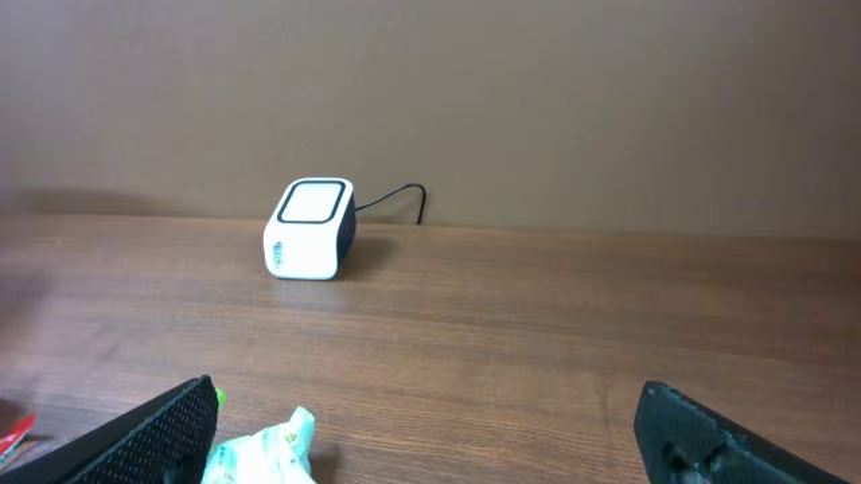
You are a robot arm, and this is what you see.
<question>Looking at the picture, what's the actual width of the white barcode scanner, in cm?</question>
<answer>10.4</answer>
